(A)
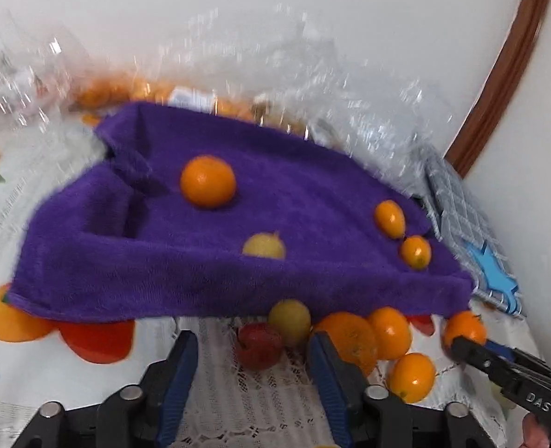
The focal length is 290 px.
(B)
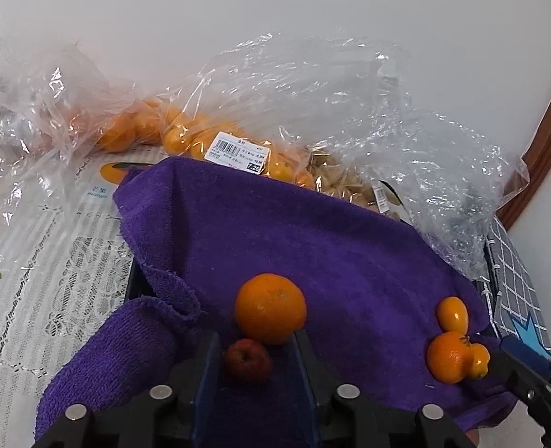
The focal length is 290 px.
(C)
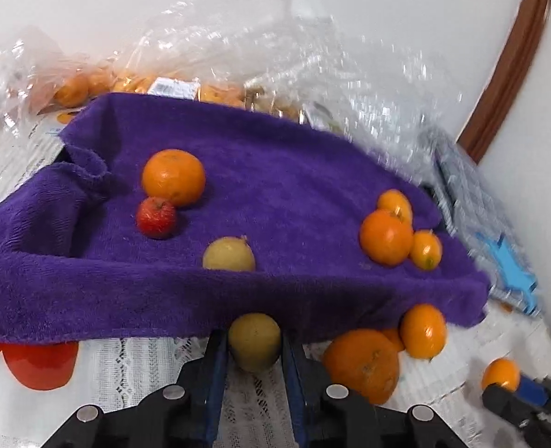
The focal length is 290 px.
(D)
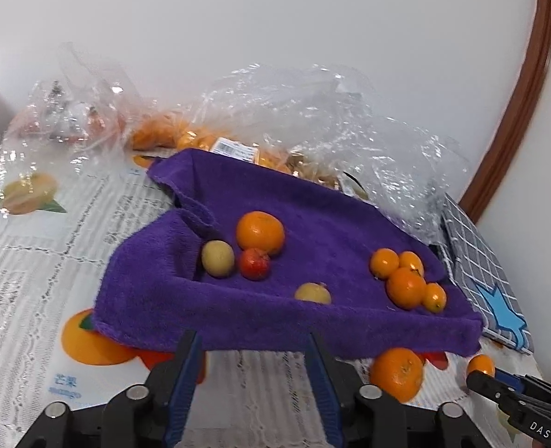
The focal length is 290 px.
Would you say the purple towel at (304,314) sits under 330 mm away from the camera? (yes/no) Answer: Yes
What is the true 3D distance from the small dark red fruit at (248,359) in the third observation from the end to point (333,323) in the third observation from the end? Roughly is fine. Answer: Around 76 mm
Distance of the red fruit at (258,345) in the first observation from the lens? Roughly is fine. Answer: Around 118 mm
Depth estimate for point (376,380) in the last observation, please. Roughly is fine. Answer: Around 160 mm
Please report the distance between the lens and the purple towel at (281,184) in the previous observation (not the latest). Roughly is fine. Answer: Around 235 mm
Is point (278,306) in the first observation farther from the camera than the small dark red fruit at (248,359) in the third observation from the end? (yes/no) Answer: Yes
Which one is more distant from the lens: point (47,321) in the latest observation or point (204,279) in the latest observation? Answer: Point (204,279) in the latest observation
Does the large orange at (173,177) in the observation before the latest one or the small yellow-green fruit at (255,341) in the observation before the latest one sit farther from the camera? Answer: The large orange
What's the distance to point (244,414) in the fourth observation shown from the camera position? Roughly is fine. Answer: Around 123 mm
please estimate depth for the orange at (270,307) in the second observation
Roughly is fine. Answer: Around 138 mm
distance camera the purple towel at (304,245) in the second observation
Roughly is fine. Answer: Around 229 mm
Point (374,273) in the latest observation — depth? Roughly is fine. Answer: Around 284 mm
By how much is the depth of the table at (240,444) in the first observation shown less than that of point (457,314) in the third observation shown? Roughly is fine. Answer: 93 mm
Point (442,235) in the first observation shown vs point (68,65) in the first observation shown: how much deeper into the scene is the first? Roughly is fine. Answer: Around 133 mm
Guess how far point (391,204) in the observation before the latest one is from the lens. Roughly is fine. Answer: Around 246 mm
